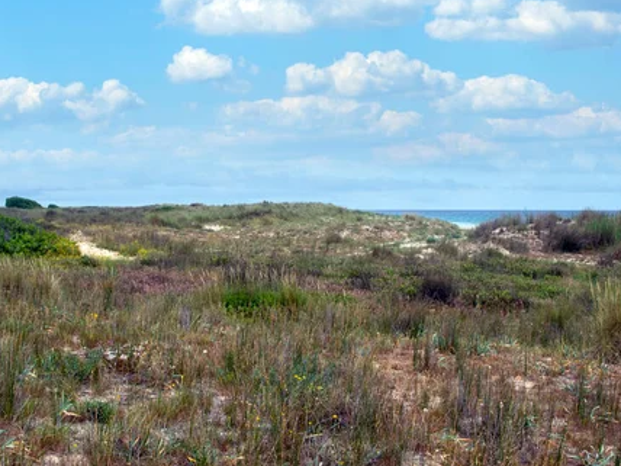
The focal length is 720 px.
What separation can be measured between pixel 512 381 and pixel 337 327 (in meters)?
2.78

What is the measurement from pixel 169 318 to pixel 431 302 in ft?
21.0

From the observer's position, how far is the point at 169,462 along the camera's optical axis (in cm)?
411

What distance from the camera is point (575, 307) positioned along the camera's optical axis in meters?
11.5

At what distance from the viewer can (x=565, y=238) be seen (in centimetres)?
2607

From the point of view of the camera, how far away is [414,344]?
7497 mm

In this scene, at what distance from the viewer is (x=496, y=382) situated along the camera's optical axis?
19.3 ft

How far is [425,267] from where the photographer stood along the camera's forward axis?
1816cm

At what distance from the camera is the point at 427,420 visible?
5066mm

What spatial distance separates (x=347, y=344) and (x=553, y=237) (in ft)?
69.7

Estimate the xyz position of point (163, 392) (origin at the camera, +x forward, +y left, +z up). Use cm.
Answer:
(543, 111, -120)

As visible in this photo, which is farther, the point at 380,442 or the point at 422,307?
the point at 422,307

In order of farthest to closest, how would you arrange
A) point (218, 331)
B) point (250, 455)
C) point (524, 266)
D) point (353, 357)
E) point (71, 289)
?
point (524, 266), point (71, 289), point (218, 331), point (353, 357), point (250, 455)

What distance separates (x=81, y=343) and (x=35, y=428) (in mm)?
2475

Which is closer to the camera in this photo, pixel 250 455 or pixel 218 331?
pixel 250 455

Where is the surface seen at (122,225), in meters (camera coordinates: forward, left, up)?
(34.56, 8.98, 0.34)

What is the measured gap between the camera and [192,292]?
11236mm

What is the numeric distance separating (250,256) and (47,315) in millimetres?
12608

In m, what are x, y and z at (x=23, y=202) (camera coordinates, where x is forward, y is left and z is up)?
(69.61, 27.60, 2.93)

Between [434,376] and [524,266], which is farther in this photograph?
[524,266]

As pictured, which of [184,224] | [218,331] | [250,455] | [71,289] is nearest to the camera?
[250,455]

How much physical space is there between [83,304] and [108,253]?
47.2 ft

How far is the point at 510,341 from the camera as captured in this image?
884 cm
